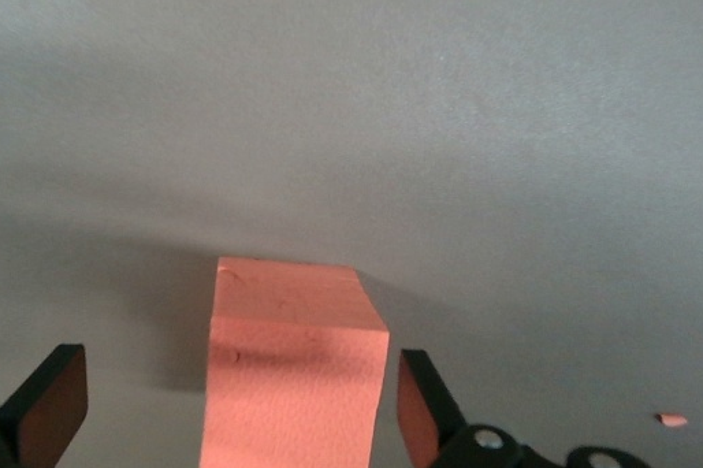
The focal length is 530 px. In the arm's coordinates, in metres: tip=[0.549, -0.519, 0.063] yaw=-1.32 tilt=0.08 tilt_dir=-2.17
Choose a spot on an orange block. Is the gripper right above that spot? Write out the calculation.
Orange block: at (293, 393)
Going straight down, the gripper lands at: (243, 372)
Offset right in the picture ≈ 0.015 m
Offset up in the picture ≈ -0.008 m
Picture right, in the arm's axes = (cos(yaw), sin(yaw)) = (cos(-1.32), sin(-1.32)) = (0.248, -0.969)
Picture up, in the arm's axes = (-sin(yaw), cos(yaw)) = (0.969, 0.248)
Move = offset right × picture right + offset up × picture up = 0.015 × (0.248, -0.969) + (-0.008) × (0.969, 0.248) = (-0.004, -0.017) m
Goal = tip + move = (0.549, -0.519) + (-0.004, -0.017) = (0.545, -0.536) m
Length of the move = √((-0.004)² + (-0.017)²) = 0.017 m
Lined up (within 0.02 m)? 0.017 < 0.02, so yes
